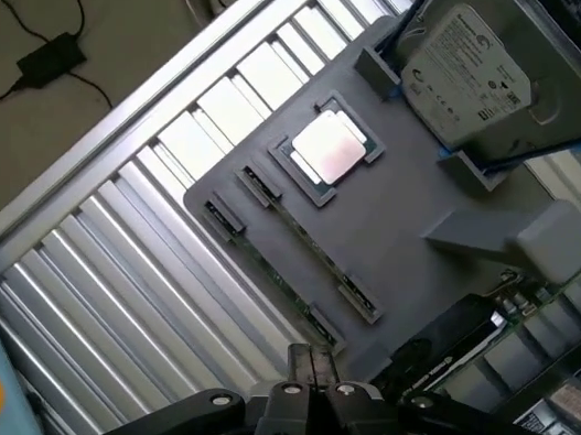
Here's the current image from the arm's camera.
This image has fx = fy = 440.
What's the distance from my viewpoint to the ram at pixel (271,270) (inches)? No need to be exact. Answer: Maybe 13 in.
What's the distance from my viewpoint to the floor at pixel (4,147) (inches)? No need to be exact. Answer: Maybe 44 in.
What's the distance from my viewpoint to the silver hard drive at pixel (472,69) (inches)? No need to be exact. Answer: Maybe 9 in.
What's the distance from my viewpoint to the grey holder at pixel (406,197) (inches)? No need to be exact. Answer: Maybe 13 in.
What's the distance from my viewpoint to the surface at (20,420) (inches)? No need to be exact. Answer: Maybe 11 in.
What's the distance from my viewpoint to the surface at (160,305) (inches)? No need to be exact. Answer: Maybe 13 in.
